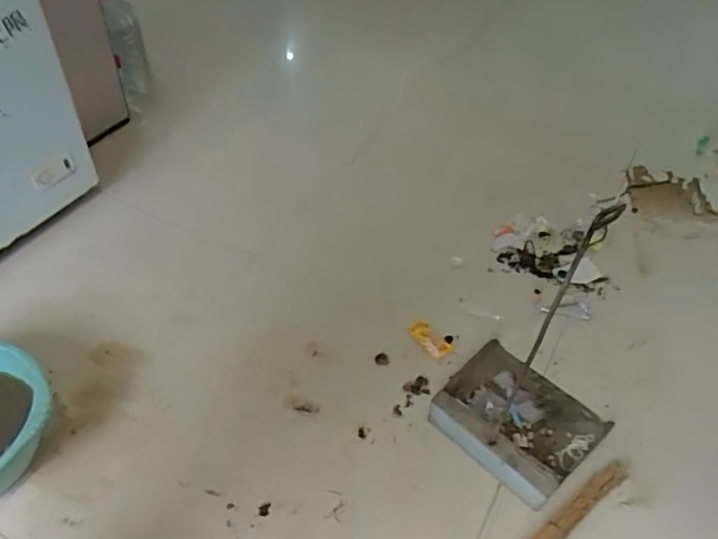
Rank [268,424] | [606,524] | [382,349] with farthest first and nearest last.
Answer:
[382,349] → [268,424] → [606,524]

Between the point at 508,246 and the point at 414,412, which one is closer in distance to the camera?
the point at 414,412

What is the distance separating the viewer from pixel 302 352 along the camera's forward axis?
4.444ft

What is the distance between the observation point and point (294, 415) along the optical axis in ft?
4.09

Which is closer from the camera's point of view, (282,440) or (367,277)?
(282,440)

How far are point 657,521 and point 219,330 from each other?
3.240 ft

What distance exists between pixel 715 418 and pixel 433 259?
701 mm

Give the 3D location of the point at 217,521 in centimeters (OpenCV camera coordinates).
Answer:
(-26.2, 46.7, 110.7)

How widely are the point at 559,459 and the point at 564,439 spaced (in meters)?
0.05

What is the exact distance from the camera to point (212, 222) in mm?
1577

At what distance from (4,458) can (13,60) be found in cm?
73.1

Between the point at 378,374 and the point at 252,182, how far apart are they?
73.3cm

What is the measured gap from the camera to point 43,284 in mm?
1405

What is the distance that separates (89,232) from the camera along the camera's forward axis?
1.51 metres

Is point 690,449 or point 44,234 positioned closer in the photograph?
point 690,449

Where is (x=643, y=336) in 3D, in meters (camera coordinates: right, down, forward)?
(0.655, 0.155, 1.371)

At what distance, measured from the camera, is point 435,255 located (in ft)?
5.02

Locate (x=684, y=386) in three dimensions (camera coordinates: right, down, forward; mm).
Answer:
(699, 250, 1278)

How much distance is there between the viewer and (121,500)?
1111mm

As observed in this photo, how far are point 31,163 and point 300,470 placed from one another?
34.44 inches

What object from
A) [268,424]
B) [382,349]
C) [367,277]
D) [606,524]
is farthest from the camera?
[367,277]

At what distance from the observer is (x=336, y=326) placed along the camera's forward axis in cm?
140.0

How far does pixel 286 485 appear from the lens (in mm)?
1151
